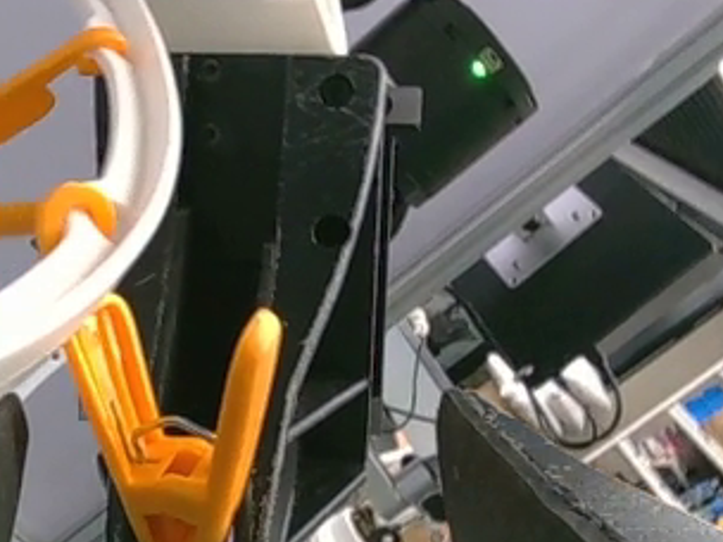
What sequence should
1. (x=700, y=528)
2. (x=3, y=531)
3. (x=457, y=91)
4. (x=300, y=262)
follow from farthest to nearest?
(x=457, y=91) > (x=300, y=262) > (x=3, y=531) > (x=700, y=528)

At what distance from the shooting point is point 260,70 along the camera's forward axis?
219mm

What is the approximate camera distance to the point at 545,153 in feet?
2.80

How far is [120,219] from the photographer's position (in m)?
0.14

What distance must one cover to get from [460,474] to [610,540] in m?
0.05

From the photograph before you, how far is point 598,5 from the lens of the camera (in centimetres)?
81.3

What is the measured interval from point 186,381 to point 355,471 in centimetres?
4.6

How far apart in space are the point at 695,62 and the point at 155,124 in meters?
0.75

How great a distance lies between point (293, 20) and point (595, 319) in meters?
0.75

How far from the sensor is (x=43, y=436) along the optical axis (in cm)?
81.7

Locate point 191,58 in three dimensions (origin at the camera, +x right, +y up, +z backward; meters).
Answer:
(-0.041, 0.052, -0.225)

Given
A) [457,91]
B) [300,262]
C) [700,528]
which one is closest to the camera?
[700,528]

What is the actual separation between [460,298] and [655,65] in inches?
11.14

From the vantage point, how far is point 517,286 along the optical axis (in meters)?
0.96

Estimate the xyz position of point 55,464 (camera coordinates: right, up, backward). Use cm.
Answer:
(-28.2, -17.8, -83.2)

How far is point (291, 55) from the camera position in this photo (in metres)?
0.22

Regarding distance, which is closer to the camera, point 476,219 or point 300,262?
point 300,262

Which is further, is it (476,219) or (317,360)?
(476,219)

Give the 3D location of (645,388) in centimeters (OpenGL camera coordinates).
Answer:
(148.4, -61.7, -512.6)

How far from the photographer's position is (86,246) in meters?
0.13

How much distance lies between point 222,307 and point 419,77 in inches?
4.23

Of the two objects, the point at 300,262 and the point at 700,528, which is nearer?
the point at 700,528

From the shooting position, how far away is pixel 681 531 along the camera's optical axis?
9.5 centimetres
